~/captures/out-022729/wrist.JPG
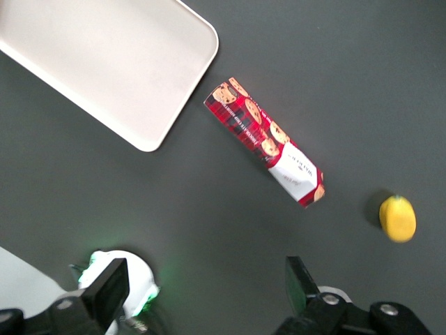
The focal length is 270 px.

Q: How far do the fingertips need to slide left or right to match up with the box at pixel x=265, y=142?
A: Right by 7.6 cm.
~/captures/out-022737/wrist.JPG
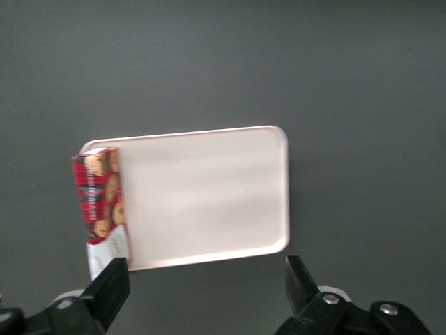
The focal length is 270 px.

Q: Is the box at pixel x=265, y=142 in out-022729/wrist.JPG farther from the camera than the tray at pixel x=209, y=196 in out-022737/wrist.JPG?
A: Nope.
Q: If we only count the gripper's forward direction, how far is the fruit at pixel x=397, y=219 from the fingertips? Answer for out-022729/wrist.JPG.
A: Roughly 28.5 cm.
